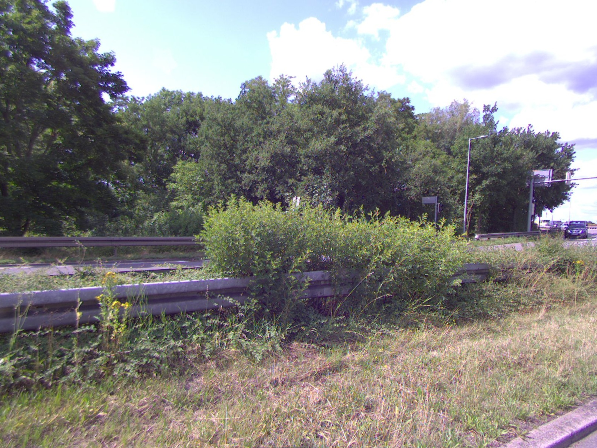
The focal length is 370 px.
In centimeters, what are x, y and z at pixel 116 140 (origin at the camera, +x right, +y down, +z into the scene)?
(-723, -316, 1447)

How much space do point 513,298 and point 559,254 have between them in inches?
98.9

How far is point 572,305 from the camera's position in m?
5.94

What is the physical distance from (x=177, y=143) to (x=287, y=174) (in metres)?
21.7

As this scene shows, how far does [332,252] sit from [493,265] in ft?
10.3

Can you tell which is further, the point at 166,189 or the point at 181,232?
the point at 166,189

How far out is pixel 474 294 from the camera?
5.56 m

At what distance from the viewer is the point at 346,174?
21.3 meters

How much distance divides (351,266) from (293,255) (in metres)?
0.87

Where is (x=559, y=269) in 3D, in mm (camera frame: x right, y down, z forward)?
(5123, 865, 7328)

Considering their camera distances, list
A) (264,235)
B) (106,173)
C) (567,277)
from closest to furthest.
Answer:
(264,235) < (567,277) < (106,173)

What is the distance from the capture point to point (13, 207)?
44.3 feet

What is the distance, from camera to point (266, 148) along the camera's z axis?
927 inches

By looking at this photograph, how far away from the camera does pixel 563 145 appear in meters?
49.9

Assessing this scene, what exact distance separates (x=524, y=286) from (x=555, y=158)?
45017mm

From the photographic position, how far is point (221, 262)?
381 cm

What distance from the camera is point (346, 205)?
74.7 feet

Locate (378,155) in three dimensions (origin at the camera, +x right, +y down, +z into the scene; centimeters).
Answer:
(487, -399, 2238)

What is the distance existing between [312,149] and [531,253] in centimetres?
1482

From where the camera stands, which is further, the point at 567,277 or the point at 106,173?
the point at 106,173

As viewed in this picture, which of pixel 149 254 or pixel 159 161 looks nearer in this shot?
pixel 149 254

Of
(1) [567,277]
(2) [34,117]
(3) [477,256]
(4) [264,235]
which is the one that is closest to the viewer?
(4) [264,235]

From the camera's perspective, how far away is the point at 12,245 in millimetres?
13103
